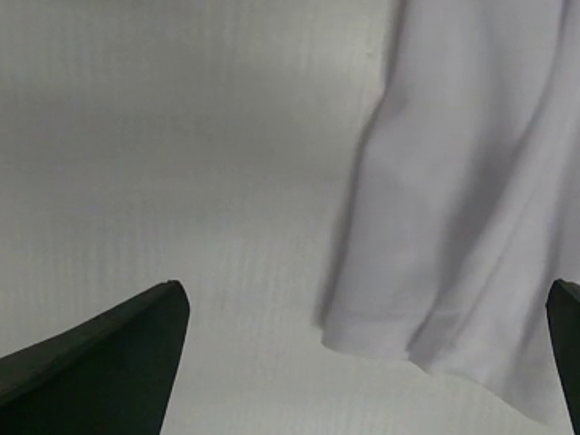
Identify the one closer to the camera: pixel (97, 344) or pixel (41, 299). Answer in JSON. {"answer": "pixel (97, 344)"}
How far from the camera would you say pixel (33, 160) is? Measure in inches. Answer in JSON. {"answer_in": 8.9}
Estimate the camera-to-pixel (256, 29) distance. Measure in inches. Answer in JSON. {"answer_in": 8.6}
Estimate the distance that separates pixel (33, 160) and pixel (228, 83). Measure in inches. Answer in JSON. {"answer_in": 2.8}
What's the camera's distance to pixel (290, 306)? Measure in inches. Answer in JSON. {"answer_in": 9.8}
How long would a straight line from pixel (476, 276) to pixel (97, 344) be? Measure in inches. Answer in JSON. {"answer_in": 7.1}
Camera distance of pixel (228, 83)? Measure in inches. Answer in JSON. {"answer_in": 8.8}
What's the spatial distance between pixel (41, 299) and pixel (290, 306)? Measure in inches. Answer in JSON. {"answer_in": 3.6}
